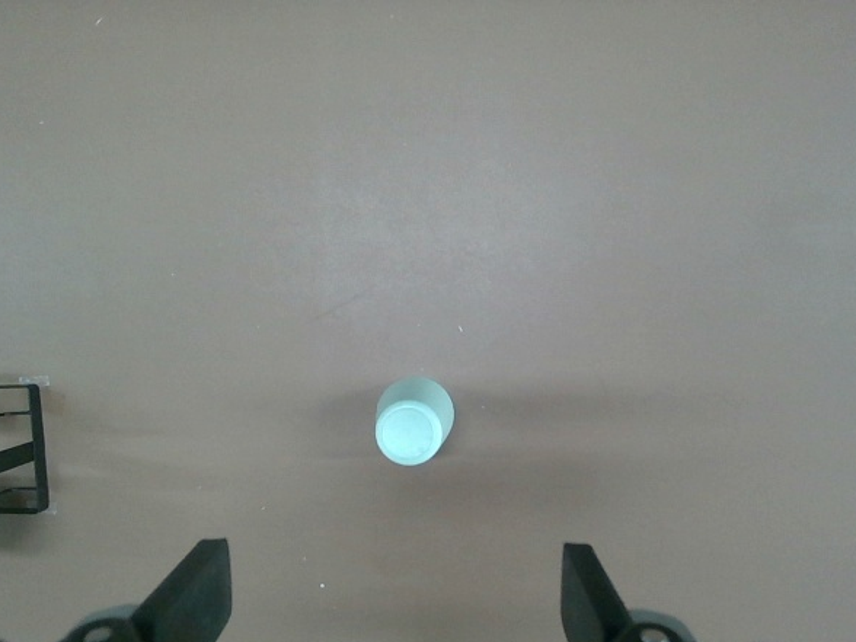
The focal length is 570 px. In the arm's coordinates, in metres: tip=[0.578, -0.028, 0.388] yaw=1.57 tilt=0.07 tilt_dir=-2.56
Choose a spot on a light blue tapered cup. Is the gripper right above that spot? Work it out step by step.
Light blue tapered cup: pixel (414, 408)
Where the gripper would land: (438, 392)
Error right in the image ≈ -0.019 m
Error up in the image ≈ -0.005 m
Image right, in the arm's axes = (cos(yaw), sin(yaw)) = (cos(1.57), sin(1.57)) = (0.001, 1.000)
Image up, in the arm's axes = (-sin(yaw), cos(yaw)) = (-1.000, 0.001)
Move = error right · image right + error up · image up = -0.019 · (0.001, 1.000) + (-0.005) · (-1.000, 0.001) = (0.005, -0.019) m
Goal = tip + move = (0.578, -0.028) + (0.005, -0.019) = (0.583, -0.047) m
Distance to move = √(0.005² + (-0.019)²) = 0.01965 m
Lined up (within 0.02 m)? 0.01965 < 0.02, so yes
